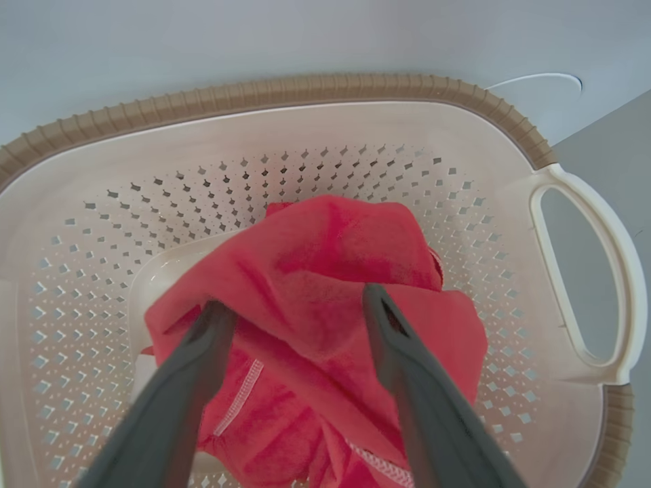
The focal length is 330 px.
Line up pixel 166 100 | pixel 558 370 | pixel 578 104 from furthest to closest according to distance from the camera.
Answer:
pixel 578 104 → pixel 558 370 → pixel 166 100

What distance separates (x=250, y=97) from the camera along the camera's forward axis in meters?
0.141

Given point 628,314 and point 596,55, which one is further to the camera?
point 596,55

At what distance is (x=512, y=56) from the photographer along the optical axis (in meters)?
0.165

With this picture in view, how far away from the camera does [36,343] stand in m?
0.166

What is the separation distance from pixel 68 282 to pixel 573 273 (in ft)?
1.425

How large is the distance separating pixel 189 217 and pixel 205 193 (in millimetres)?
28

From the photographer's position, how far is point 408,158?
203mm

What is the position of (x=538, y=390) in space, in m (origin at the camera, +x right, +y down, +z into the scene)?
(0.118, 0.082, 0.188)

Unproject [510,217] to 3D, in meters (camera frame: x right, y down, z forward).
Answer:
(0.102, -0.014, 0.186)

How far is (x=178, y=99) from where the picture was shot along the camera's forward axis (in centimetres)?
13.5

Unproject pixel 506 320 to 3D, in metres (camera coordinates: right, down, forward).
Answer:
(0.108, 0.046, 0.203)

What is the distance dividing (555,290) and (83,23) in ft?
0.750

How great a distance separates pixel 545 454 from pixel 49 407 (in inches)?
10.35

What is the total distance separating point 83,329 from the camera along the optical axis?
0.651 ft

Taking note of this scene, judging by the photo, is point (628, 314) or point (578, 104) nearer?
point (628, 314)

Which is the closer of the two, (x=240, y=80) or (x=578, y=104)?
(x=240, y=80)

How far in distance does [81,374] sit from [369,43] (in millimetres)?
241

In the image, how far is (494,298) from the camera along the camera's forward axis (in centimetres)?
20.7

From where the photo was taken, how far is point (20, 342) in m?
0.156

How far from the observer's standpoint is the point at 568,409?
173 millimetres

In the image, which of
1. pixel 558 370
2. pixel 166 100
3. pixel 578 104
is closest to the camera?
pixel 166 100

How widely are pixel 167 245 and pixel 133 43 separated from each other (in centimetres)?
15.5
